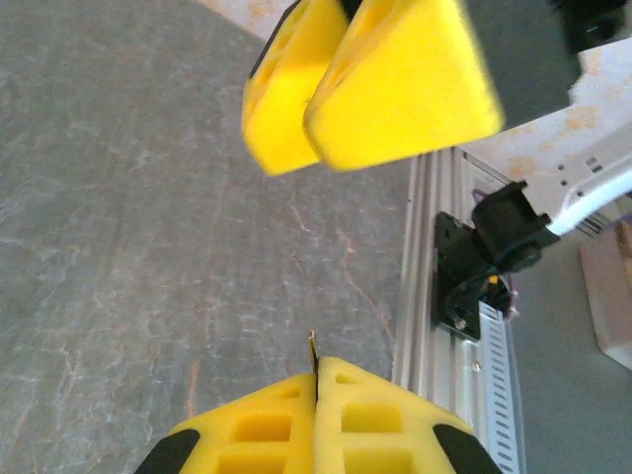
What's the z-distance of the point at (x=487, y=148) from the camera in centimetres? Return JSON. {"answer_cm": 74.2}
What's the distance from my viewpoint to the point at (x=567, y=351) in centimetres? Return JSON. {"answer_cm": 56.1}
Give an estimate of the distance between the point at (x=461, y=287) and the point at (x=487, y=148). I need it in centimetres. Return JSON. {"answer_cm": 36.7}
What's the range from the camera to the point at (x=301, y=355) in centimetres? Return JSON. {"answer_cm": 37.2}
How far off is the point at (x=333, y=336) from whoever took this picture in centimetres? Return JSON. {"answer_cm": 40.0}
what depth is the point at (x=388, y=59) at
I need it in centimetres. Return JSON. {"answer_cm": 7.6}
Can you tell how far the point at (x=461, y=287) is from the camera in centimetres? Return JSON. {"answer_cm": 50.0}
